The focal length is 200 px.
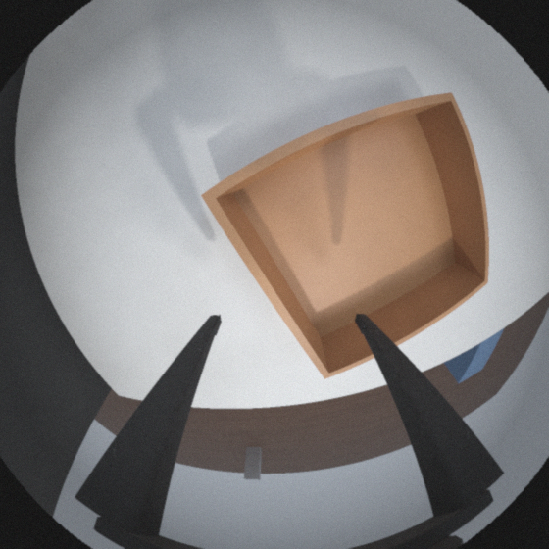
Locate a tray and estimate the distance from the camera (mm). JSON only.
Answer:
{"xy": [363, 226], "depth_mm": 146}

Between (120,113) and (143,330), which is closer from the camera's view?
(120,113)

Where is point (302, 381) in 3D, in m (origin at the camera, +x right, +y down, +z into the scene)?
(0.034, 0.132, 0.226)

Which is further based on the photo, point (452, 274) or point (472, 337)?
point (472, 337)

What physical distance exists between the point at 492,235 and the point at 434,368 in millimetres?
1762

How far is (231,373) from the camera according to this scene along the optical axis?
0.722 ft

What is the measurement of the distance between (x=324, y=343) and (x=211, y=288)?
4.53 inches

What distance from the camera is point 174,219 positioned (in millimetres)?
147

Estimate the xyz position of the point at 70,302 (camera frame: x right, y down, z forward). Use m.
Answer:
(-0.294, 0.040, 0.187)

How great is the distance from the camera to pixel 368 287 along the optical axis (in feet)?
0.55

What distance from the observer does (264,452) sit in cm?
191.6

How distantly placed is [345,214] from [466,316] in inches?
9.44

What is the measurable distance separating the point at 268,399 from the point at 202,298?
173mm

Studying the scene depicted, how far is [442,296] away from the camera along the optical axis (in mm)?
138

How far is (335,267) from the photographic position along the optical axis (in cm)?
16.0

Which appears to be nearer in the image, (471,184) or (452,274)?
(471,184)

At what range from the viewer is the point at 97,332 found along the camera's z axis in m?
0.21

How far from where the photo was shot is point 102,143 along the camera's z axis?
113 millimetres
